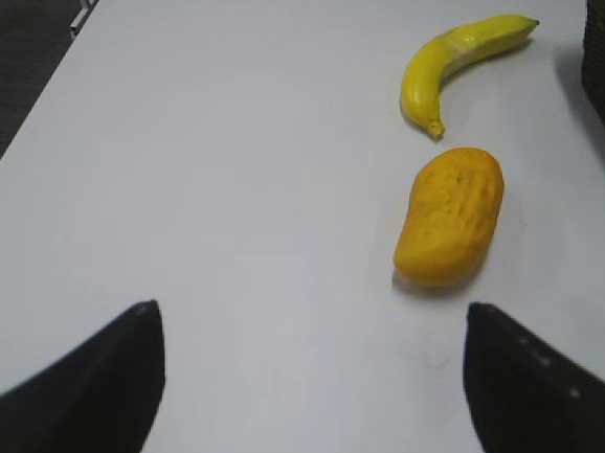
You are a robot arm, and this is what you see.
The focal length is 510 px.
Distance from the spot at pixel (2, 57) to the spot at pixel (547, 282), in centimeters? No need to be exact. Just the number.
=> 187
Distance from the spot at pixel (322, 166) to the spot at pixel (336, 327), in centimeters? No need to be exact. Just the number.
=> 15
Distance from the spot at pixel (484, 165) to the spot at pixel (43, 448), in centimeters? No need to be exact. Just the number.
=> 34
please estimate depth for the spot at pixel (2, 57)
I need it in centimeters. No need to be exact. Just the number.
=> 170
